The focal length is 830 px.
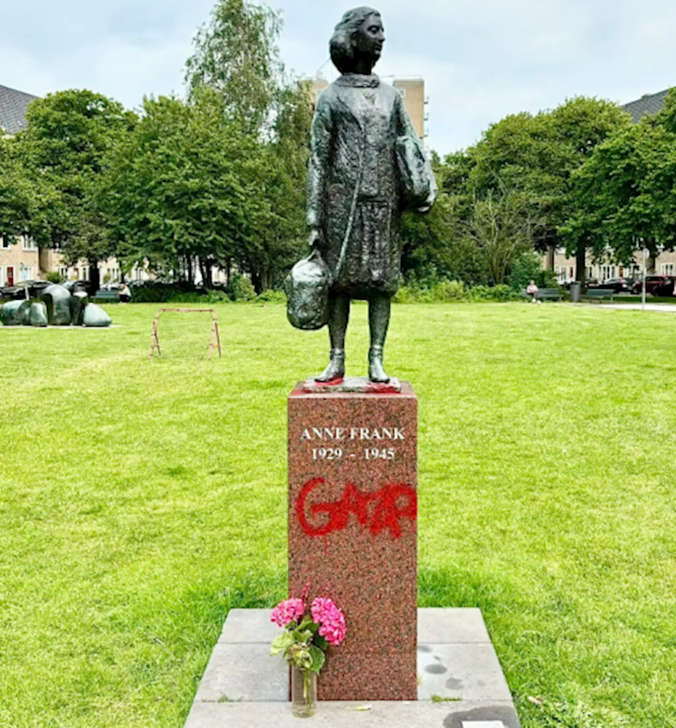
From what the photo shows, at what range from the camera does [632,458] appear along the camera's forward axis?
29.0ft

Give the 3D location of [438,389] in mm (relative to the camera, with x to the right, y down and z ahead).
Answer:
(1562, 402, 12930)

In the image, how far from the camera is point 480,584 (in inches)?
224

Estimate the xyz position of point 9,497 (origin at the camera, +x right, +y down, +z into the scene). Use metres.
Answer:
(-3.02, 1.23, 7.65)

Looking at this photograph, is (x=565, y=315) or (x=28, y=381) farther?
(x=565, y=315)

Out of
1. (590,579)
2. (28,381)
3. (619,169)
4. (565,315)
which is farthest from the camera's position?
(619,169)

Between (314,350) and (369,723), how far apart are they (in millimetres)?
14198

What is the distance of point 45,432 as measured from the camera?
1035cm

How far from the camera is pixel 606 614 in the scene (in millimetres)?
5199

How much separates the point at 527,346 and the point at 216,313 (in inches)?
586

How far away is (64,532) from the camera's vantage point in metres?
6.75

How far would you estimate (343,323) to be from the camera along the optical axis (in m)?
4.71

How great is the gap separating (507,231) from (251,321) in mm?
20267

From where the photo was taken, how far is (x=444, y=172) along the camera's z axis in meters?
50.8

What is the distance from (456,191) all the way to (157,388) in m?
40.8

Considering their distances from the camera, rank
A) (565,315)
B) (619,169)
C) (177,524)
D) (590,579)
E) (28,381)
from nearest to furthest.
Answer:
(590,579)
(177,524)
(28,381)
(565,315)
(619,169)

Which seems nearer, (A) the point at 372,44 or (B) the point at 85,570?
(A) the point at 372,44

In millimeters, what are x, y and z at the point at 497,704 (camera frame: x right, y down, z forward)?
(779, 1664, 4074)

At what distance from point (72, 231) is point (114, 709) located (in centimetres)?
4285

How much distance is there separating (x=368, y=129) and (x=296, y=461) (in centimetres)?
176

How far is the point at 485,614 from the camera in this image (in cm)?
525

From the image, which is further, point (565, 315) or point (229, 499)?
point (565, 315)

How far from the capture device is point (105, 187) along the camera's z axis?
39406mm
